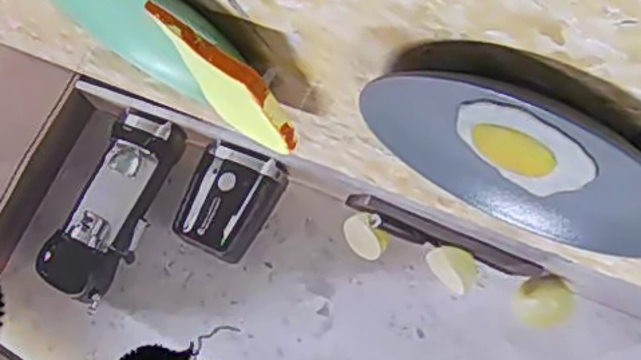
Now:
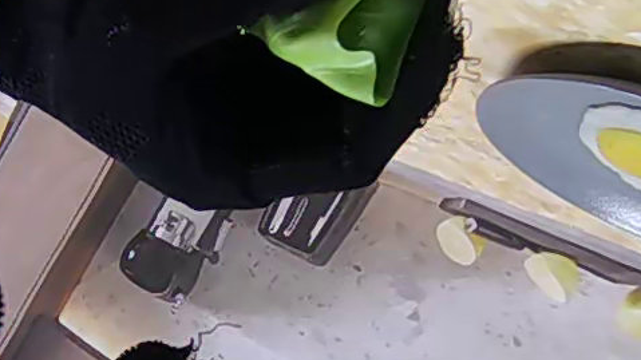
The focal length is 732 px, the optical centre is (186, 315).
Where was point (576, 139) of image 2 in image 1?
[454, 135]
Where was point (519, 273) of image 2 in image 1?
[421, 267]
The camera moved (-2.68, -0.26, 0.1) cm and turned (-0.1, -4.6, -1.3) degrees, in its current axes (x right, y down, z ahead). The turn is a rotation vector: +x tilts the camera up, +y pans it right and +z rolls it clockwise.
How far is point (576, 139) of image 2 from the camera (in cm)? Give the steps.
In image 1: (454, 135)
Lens distortion: small
Corrected for the turn = (454, 135) rotated by (0.1, 4.6, 1.3) degrees = (527, 135)
Disparity in x = 527 − 576 = -49 px
Pixels from centre = 527 − 186 = 341 px
Depth = (focal length × move right − pixels from centre × move ahead) / disparity = (732 × (-2.68) − 341 × 0.1) / (-49) = (-1961.76 − 34.1) / (-49) = -1995.86 / (-49) = 40.7 cm
